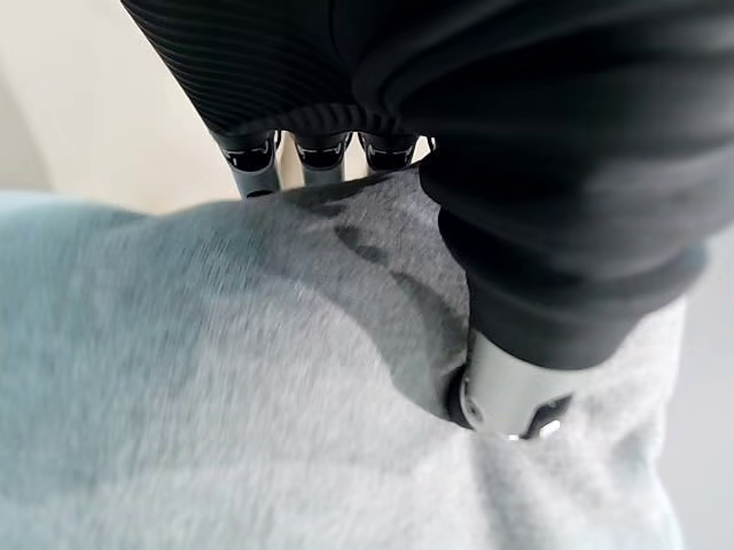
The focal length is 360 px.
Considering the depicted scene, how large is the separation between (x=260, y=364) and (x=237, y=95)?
0.222 feet

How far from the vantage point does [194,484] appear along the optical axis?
8.8 cm

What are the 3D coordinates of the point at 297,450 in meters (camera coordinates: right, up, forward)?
(-0.020, -0.040, 0.093)

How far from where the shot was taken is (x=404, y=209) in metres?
0.105

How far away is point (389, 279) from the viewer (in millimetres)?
103

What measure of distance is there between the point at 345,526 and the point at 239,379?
4.6 cm

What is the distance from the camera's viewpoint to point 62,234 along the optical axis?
0.113 meters

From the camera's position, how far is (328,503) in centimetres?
9.1

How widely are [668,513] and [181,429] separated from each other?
0.503ft

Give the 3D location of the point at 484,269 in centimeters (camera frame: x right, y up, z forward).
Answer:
(2.1, 0.5, 6.7)

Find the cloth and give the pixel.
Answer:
(286,401)

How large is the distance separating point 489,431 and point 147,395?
0.090 meters

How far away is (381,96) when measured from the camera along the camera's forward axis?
62 mm

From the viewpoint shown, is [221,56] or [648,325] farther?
[648,325]

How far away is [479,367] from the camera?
0.086 metres

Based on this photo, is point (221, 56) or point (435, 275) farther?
point (435, 275)

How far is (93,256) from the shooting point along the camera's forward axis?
108mm
